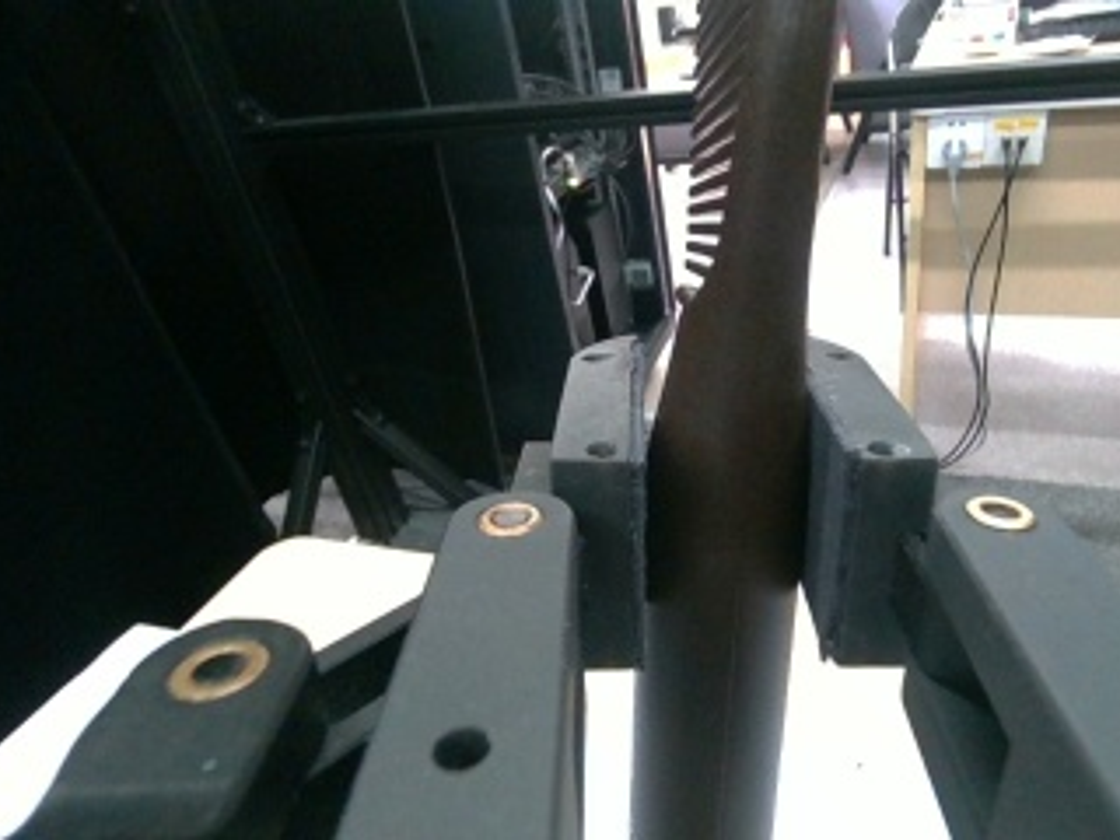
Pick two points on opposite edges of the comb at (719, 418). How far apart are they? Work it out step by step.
Real span ≈ 1.8 cm
Edge pixels: (658, 415), (805, 424)
Span in the image = √((805 - 658)² + (424 - 415)²) = 147 px
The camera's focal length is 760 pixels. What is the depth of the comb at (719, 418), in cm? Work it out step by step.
Depth = focal length · real span / span in the image = 760 · 1.8 / 147 = 9.3 cm
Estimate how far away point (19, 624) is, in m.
0.965
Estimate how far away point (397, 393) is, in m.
1.384
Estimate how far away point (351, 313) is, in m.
1.307
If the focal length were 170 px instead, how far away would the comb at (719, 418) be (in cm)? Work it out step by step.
Depth = focal length · real span / span in the image = 170 · 1.8 / 147 = 2.1 cm
